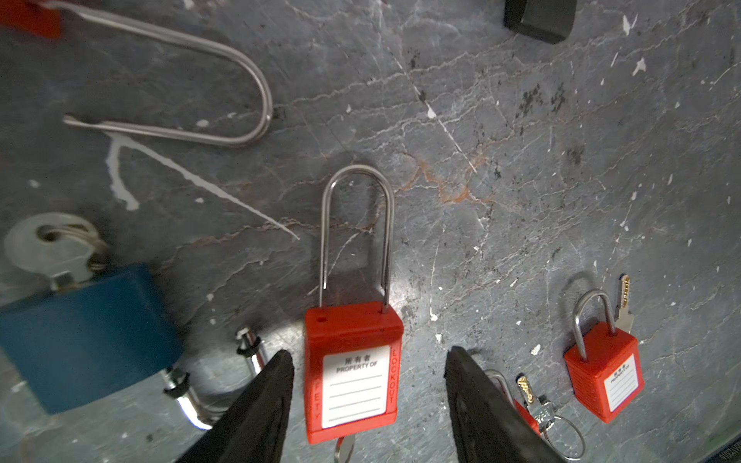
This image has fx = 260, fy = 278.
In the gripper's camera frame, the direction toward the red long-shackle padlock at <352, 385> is down.
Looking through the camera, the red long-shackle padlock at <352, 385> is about 10 cm away.
